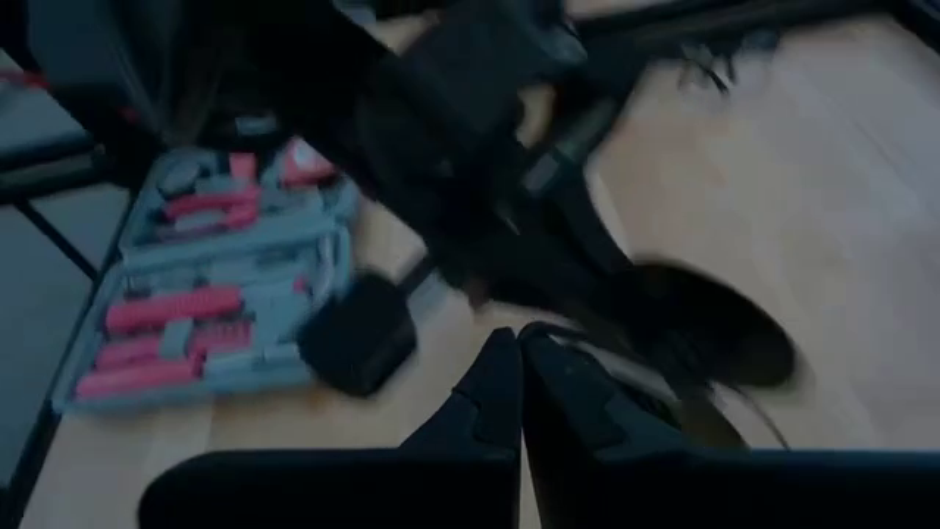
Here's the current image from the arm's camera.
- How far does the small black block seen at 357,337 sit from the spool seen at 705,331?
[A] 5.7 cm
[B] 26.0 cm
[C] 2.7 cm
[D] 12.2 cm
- D
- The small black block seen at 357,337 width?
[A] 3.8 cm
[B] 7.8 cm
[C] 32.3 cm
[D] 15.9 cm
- A
